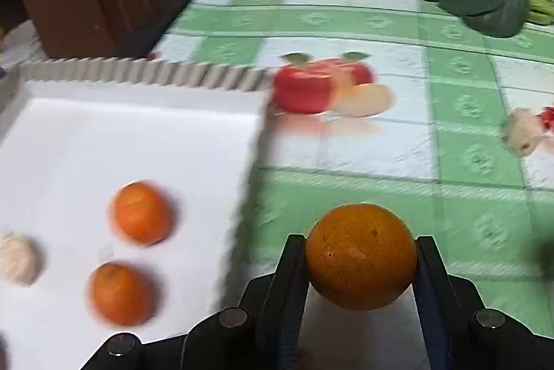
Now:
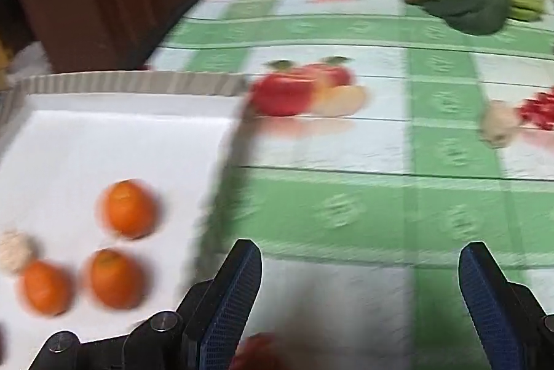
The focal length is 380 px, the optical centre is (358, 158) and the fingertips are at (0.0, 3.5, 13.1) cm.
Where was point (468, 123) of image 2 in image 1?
[490, 129]
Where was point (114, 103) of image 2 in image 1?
[120, 94]
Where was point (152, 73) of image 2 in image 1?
[165, 63]
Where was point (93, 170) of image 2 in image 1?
[99, 168]
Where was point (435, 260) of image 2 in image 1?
[466, 270]
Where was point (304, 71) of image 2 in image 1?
[321, 66]
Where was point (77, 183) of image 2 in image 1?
[82, 182]
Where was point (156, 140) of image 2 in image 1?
[168, 135]
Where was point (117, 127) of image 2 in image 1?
[124, 120]
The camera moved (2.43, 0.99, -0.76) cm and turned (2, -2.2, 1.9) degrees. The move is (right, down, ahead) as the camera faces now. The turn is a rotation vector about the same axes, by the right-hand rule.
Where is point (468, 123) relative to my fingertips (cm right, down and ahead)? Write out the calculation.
Same point in image 1: (490, 129)
Lens distortion: too large to triangulate
Depth ≈ 25.3 cm
Right of the camera ≈ 7.5 cm
Down from the camera ≈ -2.4 cm
Offset = (right, down, depth) - fingertips = (7.5, -2.4, 25.3) - (0.0, 3.5, 13.1) = (7.5, -5.9, 12.2) cm
Would the fingertips close on that exact spot? no
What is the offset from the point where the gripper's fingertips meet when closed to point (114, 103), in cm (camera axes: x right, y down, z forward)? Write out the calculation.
Same point in image 1: (120, 94)
Lens distortion: too large to triangulate
Depth ≈ 24.2 cm
Right of the camera ≈ -18.5 cm
Down from the camera ≈ -4.1 cm
Offset = (right, down, depth) - fingertips = (-18.5, -4.1, 24.2) - (0.0, 3.5, 13.1) = (-18.5, -7.6, 11.1) cm
Would the fingertips close on that exact spot? no
